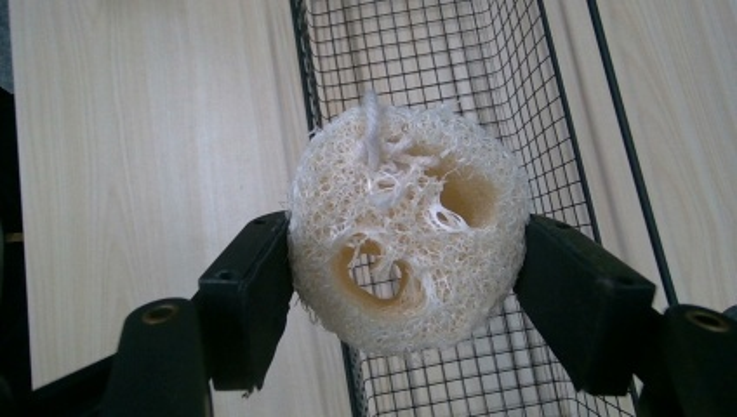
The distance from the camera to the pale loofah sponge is 8.5 cm.
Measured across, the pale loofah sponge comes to 5.5 cm.
